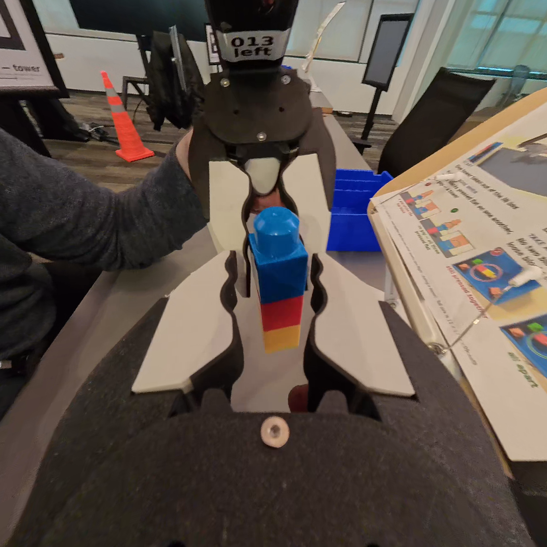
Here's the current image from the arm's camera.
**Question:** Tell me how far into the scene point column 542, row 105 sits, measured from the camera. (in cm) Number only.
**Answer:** 23.8

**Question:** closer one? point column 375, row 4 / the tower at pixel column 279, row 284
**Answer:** tower at pixel column 279, row 284

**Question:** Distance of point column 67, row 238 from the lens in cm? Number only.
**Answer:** 31.3

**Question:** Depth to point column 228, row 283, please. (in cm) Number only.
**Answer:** 9.9

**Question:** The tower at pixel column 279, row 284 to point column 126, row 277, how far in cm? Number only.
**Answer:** 38.8

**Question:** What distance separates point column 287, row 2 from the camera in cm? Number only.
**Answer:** 10.2

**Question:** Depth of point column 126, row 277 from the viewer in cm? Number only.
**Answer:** 42.1

